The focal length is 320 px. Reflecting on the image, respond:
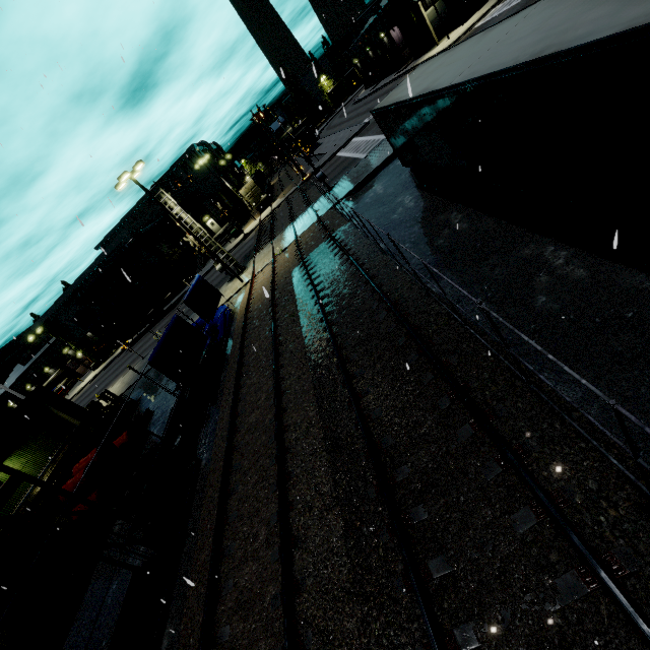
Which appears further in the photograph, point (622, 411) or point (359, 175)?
point (359, 175)

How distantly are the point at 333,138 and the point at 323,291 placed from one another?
4616 centimetres

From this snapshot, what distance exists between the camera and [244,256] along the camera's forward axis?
34.2 m

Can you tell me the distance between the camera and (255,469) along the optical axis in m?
8.77

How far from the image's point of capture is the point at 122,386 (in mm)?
29141

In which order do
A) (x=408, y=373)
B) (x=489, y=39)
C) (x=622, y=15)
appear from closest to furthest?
(x=622, y=15) < (x=408, y=373) < (x=489, y=39)

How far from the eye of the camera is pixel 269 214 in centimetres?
4181

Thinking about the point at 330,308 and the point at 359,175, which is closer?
the point at 330,308

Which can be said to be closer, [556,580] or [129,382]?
[556,580]

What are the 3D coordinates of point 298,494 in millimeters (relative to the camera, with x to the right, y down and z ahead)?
(-595, 3740, 7188)

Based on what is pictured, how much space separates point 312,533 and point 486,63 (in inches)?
402

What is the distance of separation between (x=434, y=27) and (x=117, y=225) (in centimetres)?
6849

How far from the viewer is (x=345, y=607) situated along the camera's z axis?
5.12 meters

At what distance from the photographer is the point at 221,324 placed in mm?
20219

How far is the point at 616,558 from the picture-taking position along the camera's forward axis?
3553mm

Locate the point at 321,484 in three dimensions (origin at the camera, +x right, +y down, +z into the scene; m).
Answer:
(-0.08, 3.47, 7.05)

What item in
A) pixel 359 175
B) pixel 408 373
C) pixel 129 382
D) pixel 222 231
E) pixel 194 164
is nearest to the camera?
pixel 408 373

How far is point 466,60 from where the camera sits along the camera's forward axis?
830 cm

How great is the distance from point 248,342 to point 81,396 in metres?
43.3

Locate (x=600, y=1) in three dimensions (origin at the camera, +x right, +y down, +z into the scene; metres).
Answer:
(4.15, -4.86, 4.89)

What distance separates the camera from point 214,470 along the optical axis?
10.1m

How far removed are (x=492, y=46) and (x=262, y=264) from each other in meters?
19.4

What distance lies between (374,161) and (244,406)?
64.4 ft
